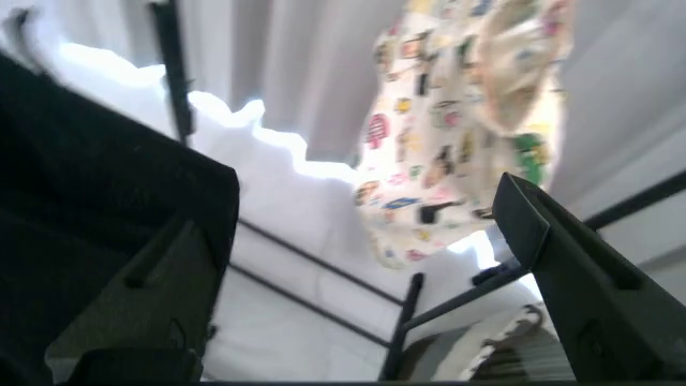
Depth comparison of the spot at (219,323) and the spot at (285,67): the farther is the spot at (285,67).
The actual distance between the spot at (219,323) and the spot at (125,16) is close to 116.4cm.
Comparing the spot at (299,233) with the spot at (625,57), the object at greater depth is the spot at (299,233).
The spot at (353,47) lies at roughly 100.2cm from the camera.
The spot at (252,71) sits 124.3cm from the camera.
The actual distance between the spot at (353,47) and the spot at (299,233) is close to 62.9cm.
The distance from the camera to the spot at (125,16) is 127.1cm.
